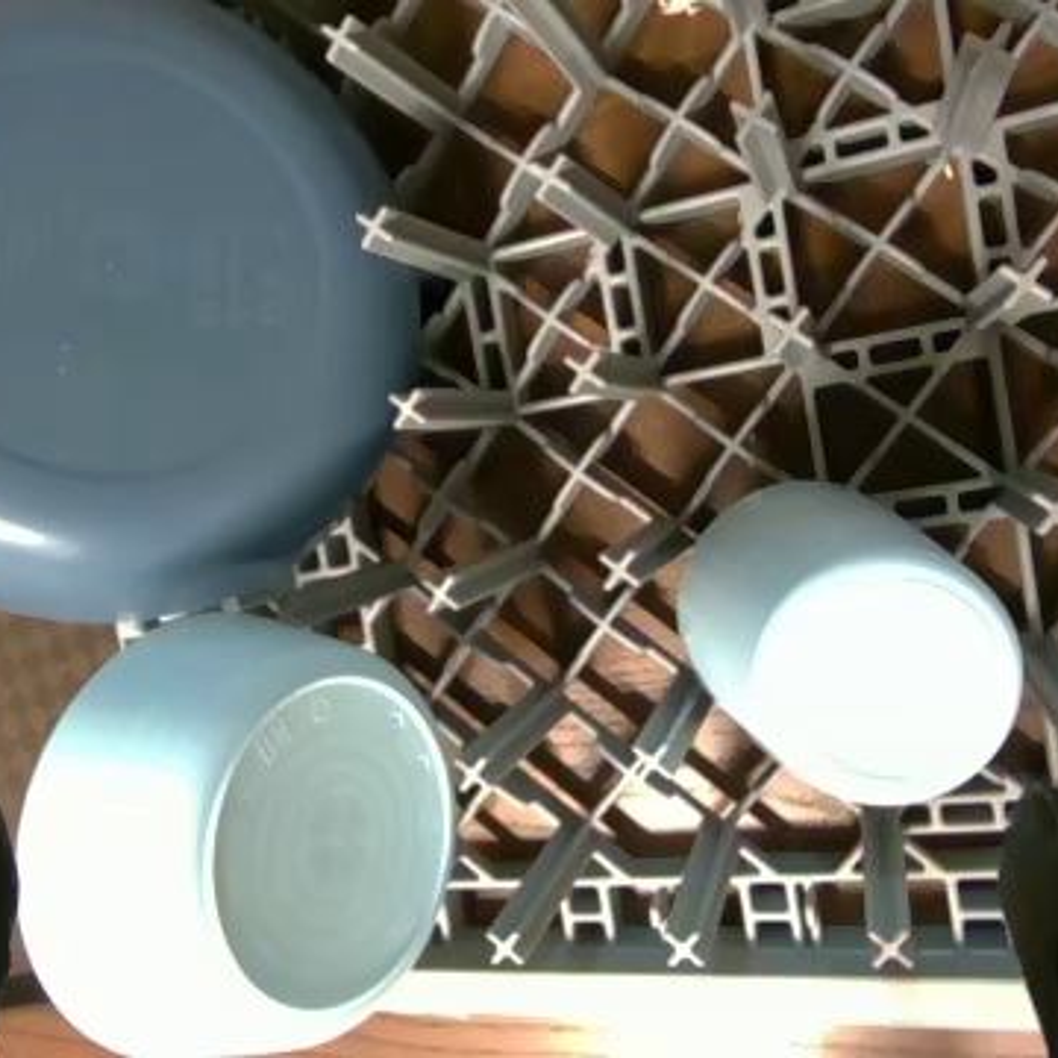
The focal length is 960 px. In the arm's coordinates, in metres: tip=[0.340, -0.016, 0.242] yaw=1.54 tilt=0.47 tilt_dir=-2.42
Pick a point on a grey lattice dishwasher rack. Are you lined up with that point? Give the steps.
Grey lattice dishwasher rack: at (750, 897)
Spot straight below the gripper: (716, 618)
Gap right in the image: about 0.003 m
Gap up in the image: about -0.116 m
Image right, in the arm's axes = (cos(yaw), sin(yaw)) = (cos(1.54), sin(1.54)) = (0.031, 1.000)
Image up, in the arm's axes = (-sin(yaw), cos(yaw)) = (-1.000, 0.031)
Move = gap right * image right + gap up * image up = 0.003 * (0.031, 1.000) + (-0.116) * (-1.000, 0.031) = (0.116, -0.001) m
Target = tip + move = (0.340, -0.016) + (0.116, -0.001) = (0.456, -0.017) m
Length of the move = sqrt(0.116^2 + (-0.001)^2) = 0.116 m
Lined up (within 0.02 m)? 0.116 >= 0.02, so no
